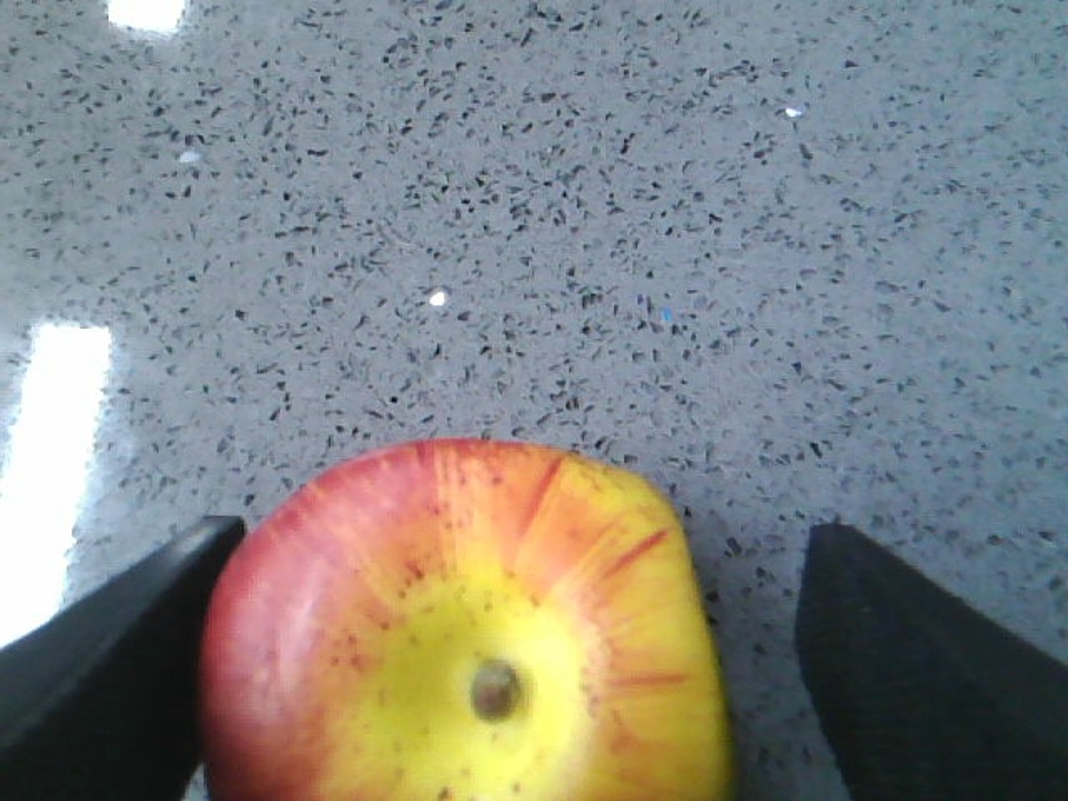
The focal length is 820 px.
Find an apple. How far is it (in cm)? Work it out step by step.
Location: (464, 618)
Edge pixels: (207, 619), (705, 619)
Apparent size = 705 - 207 = 498 px
Real size ≈ 6.0 cm
Distance = focal length × real size / apparent size = 820 × 6.0 / 498 = 9.9 cm
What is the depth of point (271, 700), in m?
0.094
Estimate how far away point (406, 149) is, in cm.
18.6
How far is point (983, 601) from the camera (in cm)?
16.2
